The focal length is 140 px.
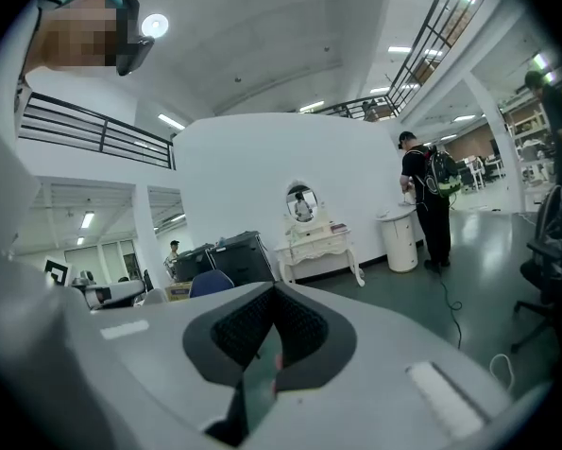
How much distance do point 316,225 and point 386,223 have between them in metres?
0.93

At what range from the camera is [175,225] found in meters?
4.41

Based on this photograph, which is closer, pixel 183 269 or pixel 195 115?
pixel 183 269

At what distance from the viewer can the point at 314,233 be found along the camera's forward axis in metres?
2.04

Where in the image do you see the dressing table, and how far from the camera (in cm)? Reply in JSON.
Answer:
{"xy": [315, 246], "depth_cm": 172.7}

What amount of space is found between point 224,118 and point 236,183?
1.36 metres

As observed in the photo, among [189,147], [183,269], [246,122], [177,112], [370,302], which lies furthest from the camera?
[177,112]

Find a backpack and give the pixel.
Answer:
(441, 173)

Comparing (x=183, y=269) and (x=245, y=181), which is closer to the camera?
(x=183, y=269)

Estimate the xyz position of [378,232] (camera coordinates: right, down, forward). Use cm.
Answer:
(145.1, 12.2, 191.7)

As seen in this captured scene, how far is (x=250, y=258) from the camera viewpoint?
154.7 cm

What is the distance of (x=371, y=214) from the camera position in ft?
6.26

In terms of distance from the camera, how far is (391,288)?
53.34 inches

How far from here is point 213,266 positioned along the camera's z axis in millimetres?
1874

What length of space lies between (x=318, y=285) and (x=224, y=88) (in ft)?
20.32

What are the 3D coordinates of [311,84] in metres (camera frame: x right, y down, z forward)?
(1.168, -5.179, 3.884)

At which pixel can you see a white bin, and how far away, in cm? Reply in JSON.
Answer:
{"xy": [400, 242], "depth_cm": 144.0}

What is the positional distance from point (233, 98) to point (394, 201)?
598.4cm

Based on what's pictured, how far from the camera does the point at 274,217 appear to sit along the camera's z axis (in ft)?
7.11

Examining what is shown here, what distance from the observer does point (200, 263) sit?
71.10 inches
